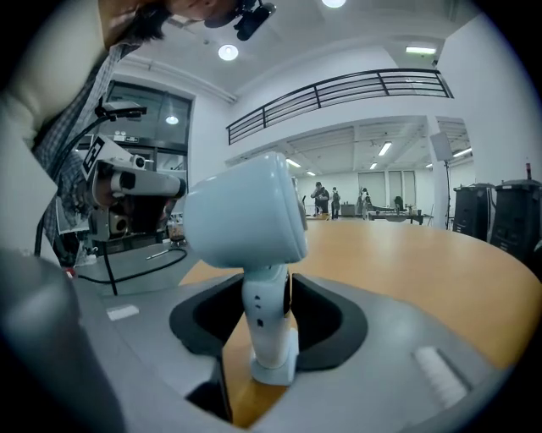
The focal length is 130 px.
closest between the surface at (299, 175) and the surface at (276, 101)	surface at (276, 101)
viewer distance to the surface at (338, 243) (centimetres)	39
the surface at (185, 163) vs the surface at (351, 167) nearer camera	surface at (185, 163)
camera range to the surface at (323, 180) (centimetres)	497
